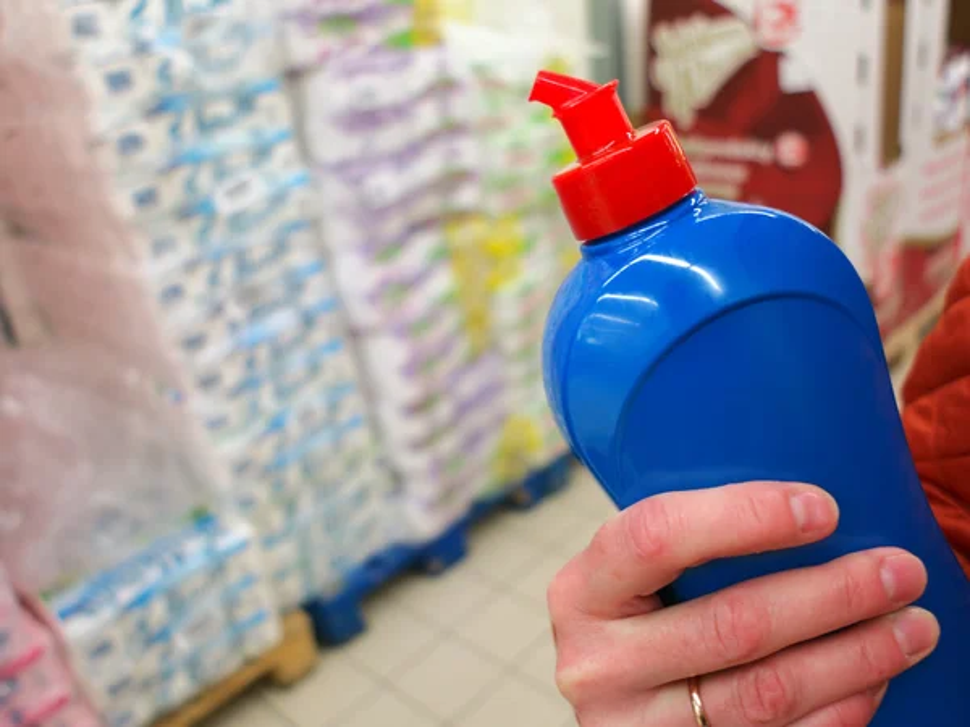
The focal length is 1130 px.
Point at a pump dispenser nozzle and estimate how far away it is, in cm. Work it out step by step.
Location: (611, 159)
Edges: (548, 71), (650, 215)
Size in pixels = sqrt((650 - 548)^2 + (215 - 71)^2) = 176 px
Real size ≈ 5.0 cm
Distance from the camera = focal length * real size / size in pixels = 1130 * 5.0 / 176 = 32.1 cm
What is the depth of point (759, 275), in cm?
31.0
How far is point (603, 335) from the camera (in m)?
0.313
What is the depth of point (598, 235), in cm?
32.3
